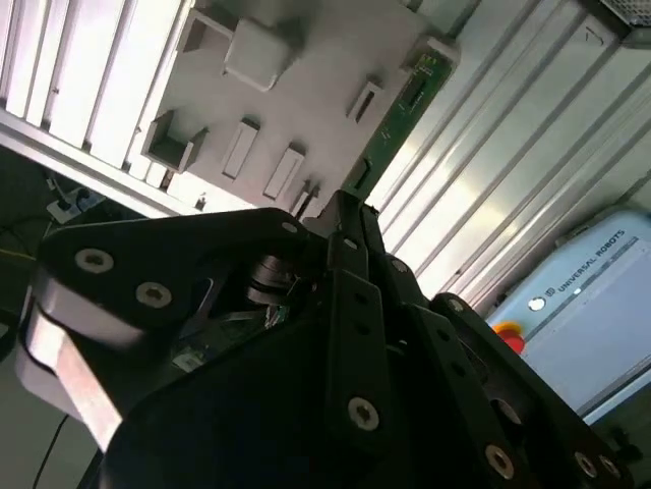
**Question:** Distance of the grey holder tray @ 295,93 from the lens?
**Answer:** about 0.35 meters

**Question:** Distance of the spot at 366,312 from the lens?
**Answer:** about 0.09 meters

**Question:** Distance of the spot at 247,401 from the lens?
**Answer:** about 0.06 meters

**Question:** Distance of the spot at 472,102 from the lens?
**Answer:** about 0.36 meters

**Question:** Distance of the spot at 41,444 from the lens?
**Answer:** about 1.27 meters

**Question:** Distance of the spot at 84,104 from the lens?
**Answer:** about 0.37 meters

